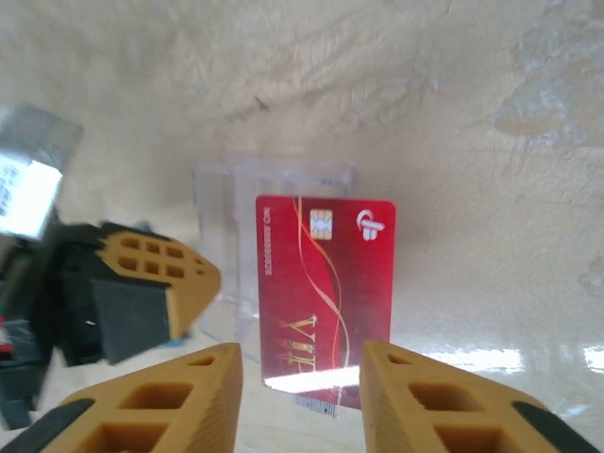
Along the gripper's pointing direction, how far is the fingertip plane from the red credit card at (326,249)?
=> Around 51mm
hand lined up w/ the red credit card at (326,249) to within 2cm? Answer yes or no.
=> Yes
